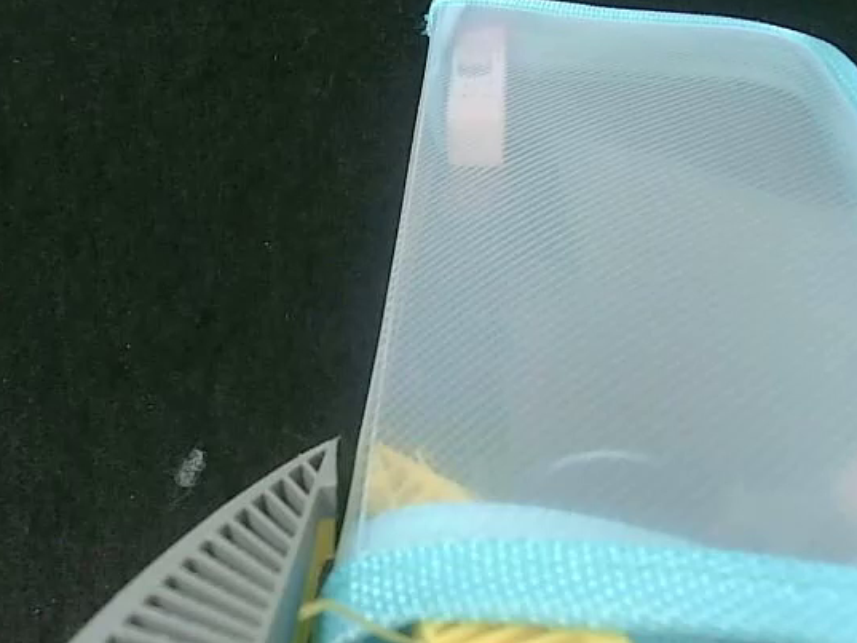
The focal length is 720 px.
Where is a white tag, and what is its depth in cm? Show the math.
Position in the image: (474, 114)
Edges: (449, 96), (503, 96)
Apparent span = 503 − 449 = 54 px
True span ≈ 1.7 cm
Distance from the camera = focal length × true span / apparent span = 720 × 1.7 / 54 = 22.7 cm
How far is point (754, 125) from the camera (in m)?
0.23
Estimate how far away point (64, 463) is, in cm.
23.1
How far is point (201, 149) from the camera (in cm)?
24.5
